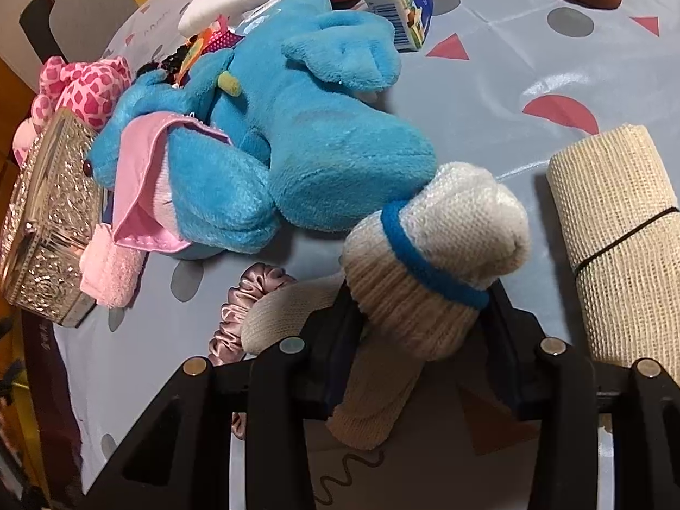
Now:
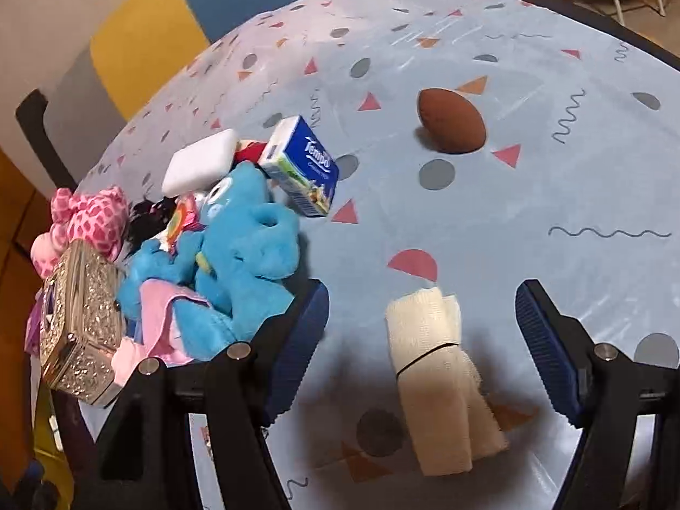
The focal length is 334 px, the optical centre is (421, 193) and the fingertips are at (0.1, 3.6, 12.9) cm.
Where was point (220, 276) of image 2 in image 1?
[255, 102]
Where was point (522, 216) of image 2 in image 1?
[679, 86]
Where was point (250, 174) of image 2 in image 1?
out of view
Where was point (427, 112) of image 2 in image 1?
out of view
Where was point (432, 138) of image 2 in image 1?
out of view
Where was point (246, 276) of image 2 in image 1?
[306, 90]
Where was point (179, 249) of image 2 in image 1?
[192, 76]
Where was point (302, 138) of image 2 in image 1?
out of view
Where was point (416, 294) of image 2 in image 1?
[614, 132]
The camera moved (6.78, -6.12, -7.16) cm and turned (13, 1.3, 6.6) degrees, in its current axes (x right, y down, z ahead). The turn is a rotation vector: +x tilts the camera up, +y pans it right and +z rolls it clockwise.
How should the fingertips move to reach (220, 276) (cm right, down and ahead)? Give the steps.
Match in image 1: (255, 102)
Lens distortion: too large to triangulate
Depth ≈ 20.4 cm
Right of the camera ≈ -14.4 cm
Down from the camera ≈ 5.9 cm
Offset = (right, down, depth) − fingertips = (-14.4, 5.9, 20.4) − (0.1, 3.6, 12.9) = (-14.5, 2.3, 7.5) cm
Would the fingertips close on that exact spot? no
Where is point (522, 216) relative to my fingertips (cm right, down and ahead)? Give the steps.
Match in image 1: (679, 86)
Lens distortion: too large to triangulate
Depth ≈ 22.7 cm
Right of the camera ≈ 7.1 cm
Down from the camera ≈ 1.6 cm
Offset = (right, down, depth) − fingertips = (7.1, 1.6, 22.7) − (0.1, 3.6, 12.9) = (7.0, -2.0, 9.8) cm
Would the fingertips close on that exact spot? no
